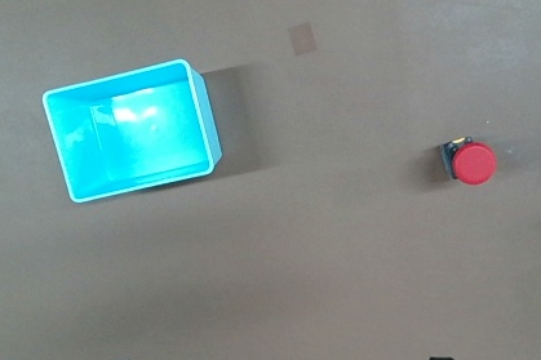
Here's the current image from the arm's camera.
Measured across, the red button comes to 3.9 cm.
